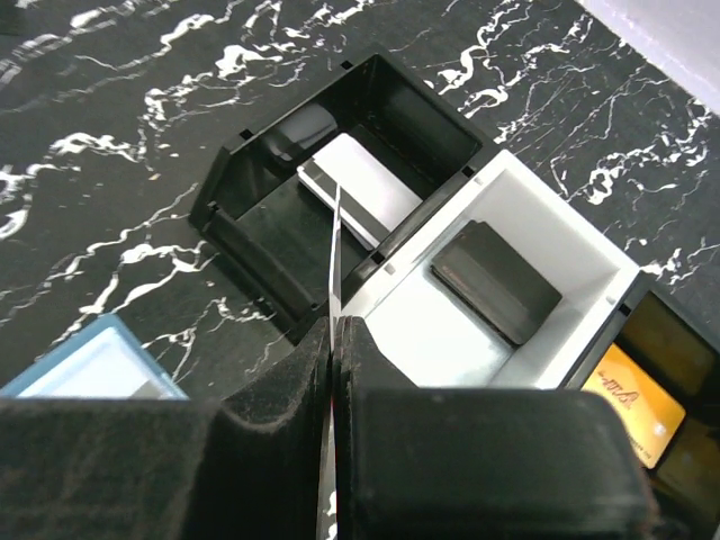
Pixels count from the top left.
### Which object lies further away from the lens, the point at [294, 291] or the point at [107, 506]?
The point at [294, 291]

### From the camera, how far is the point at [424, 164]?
355 mm

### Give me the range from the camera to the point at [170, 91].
365 mm

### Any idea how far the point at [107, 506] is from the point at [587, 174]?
452 mm

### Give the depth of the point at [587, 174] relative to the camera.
405 mm

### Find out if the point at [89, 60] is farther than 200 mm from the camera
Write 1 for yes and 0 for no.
1

